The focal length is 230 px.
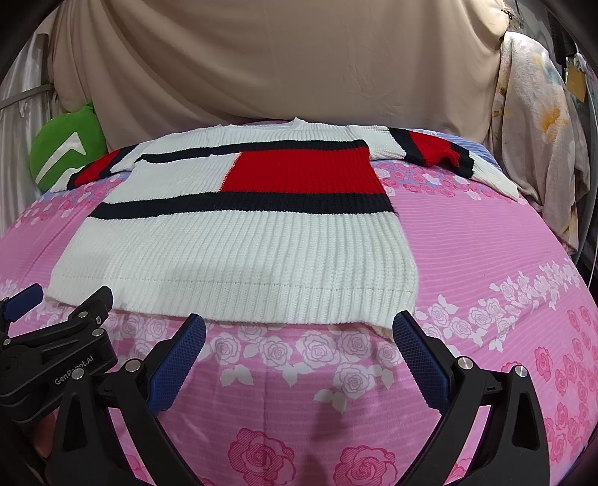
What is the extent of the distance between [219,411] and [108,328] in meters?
0.140

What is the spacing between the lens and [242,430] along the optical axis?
11.3 cm

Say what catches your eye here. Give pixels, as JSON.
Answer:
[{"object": "floral cloth", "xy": [538, 149]}]

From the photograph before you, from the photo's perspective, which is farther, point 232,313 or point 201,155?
point 201,155

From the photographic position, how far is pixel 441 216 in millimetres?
292

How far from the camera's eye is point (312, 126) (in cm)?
48.7

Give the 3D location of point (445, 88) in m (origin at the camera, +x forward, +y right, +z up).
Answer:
(0.403, 0.381, 0.425)

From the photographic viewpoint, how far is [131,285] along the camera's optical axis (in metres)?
0.187

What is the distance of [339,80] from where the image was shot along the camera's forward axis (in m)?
0.445

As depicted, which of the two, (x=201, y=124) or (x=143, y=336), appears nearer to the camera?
(x=143, y=336)

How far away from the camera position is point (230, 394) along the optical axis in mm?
132

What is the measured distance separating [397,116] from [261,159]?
407 millimetres

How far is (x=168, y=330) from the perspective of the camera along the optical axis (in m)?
0.166

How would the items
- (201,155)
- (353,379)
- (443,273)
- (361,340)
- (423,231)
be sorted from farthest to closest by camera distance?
(201,155)
(423,231)
(443,273)
(361,340)
(353,379)

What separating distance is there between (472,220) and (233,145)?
44.4cm

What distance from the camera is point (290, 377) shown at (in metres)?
0.145

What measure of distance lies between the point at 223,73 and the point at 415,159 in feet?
1.592

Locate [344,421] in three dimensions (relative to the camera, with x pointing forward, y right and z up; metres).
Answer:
(0.120, 0.029, -0.113)
